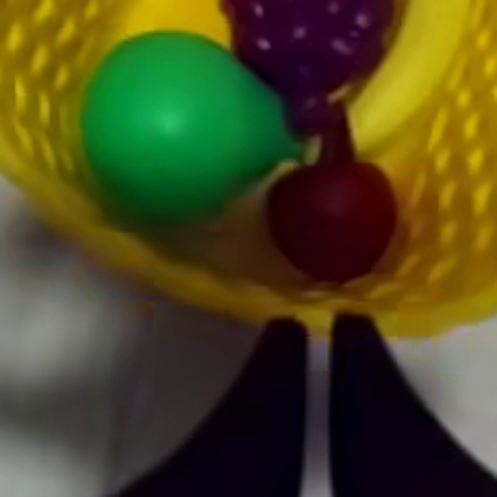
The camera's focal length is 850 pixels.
1. To get the green pear sliding away from the small red fruit at (333, 213), which side of it do I hit, left or right, camera view?
right
2. If the camera panned right, would the banana's distance from the centre of the view grow?
no
3. If this picture were rotated 90 degrees counterclockwise, which of the green pear or the banana would be further left?
the banana
4. Putting the small red fruit at (333, 213) into the spot the green pear currently occupies means moving it which way in the image, right or left?
left
5. For someone behind the camera facing the same way, is the banana on their left-hand side?
no
